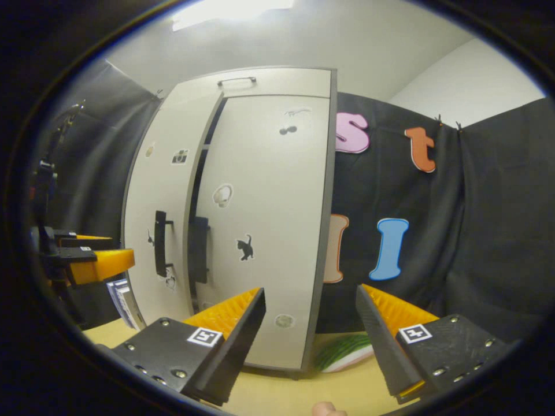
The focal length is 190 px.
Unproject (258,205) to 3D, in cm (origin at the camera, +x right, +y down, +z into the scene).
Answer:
(-3.9, -0.5, 36.6)

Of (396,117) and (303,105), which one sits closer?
(303,105)

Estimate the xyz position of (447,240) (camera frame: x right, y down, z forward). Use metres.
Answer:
(0.795, 0.173, 0.593)

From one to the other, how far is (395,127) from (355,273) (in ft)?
2.631

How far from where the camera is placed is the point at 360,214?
70.8 centimetres

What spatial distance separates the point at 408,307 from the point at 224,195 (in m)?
0.368

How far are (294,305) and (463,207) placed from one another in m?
0.917

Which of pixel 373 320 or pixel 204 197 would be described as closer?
pixel 373 320

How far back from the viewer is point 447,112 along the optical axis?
2.183ft

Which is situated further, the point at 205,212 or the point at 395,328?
the point at 205,212

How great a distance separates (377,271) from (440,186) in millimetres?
550

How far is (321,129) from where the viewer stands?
1.189 feet

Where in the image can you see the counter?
[285,392]

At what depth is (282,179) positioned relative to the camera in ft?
1.194

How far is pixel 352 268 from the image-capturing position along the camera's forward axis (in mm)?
718

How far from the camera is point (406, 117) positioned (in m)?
0.673

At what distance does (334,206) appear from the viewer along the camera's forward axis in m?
0.728

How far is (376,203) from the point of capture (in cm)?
69.3
